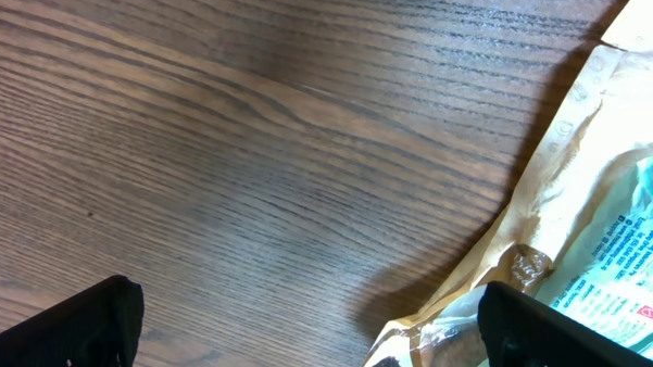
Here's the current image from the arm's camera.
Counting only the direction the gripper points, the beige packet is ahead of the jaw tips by 49 mm.
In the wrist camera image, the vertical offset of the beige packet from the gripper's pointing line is 28 mm up.
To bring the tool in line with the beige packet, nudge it right.
